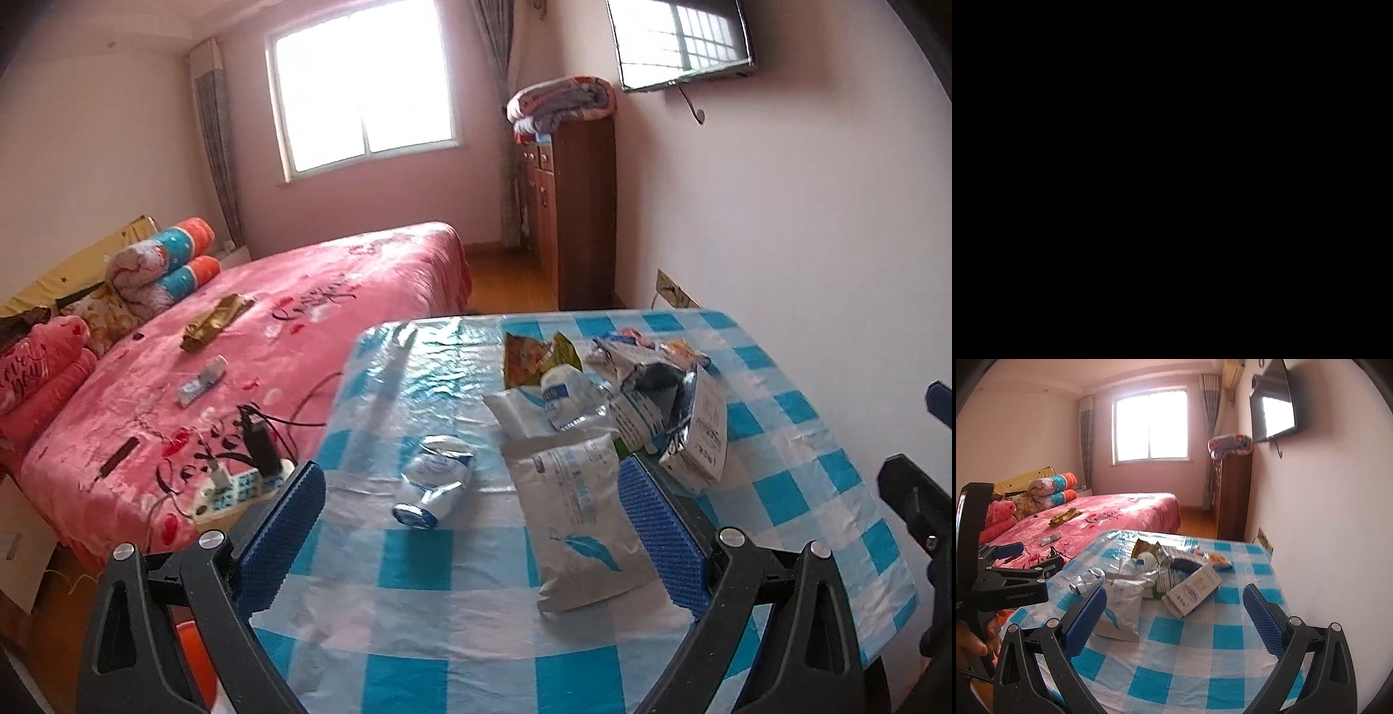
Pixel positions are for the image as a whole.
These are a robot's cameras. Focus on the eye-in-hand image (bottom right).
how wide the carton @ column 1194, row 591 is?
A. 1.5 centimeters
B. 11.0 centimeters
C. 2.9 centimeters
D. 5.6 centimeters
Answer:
D.
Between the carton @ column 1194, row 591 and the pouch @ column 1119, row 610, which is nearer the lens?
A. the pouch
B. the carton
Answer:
A.
